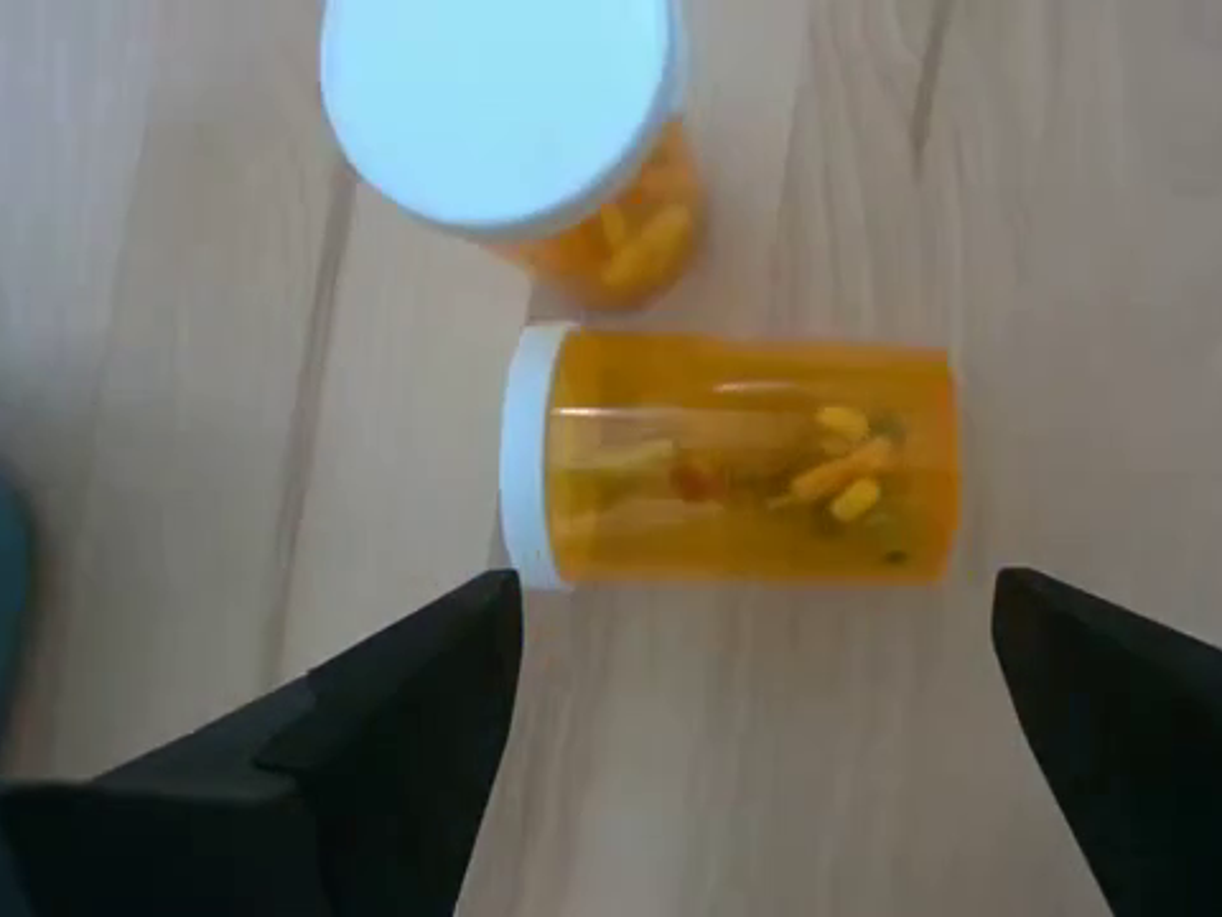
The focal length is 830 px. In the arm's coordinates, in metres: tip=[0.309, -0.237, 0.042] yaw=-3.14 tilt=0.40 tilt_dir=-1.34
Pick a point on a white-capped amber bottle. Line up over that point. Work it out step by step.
White-capped amber bottle: pixel (719, 459)
Where the gripper would land: (766, 593)
Offset right in the image ≈ -0.007 m
Offset up in the image ≈ 0.020 m
Image right, in the arm's axes = (cos(yaw), sin(yaw)) = (cos(-3.14), sin(-3.14)) = (-1.000, -0.002)
Image up, in the arm's axes = (-sin(yaw), cos(yaw)) = (0.002, -1.000)
Move = offset right × image right + offset up × image up = -0.007 × (-1.000, -0.002) + 0.020 × (0.002, -1.000) = (0.007, -0.020) m
Goal = tip + move = (0.309, -0.237) + (0.007, -0.020) = (0.316, -0.257) m
Length of the move = √(0.007² + (-0.020)²) = 0.021 m
Lined up already (within 0.02 m)? 0.021 ≥ 0.02, so no
